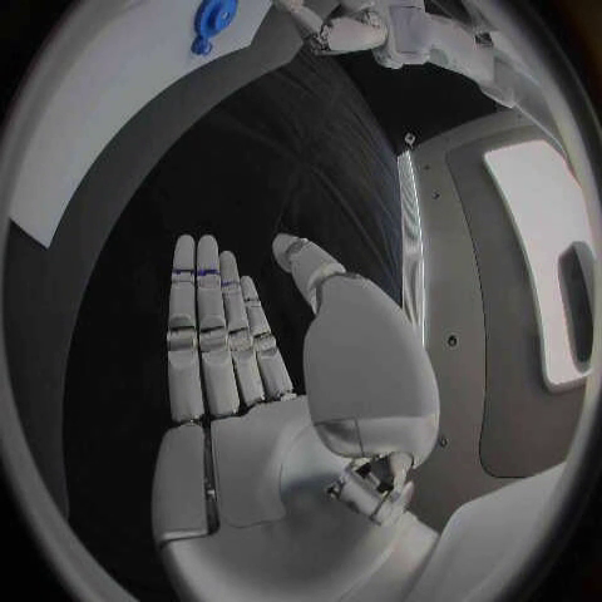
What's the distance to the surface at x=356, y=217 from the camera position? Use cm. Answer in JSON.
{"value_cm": 125.4}

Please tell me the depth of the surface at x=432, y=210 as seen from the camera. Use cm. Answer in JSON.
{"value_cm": 181.5}

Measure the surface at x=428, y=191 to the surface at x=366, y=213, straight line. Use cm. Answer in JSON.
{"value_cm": 162.1}

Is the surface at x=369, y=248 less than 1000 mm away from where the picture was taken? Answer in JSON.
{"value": false}

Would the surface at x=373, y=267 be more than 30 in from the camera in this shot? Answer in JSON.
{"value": true}

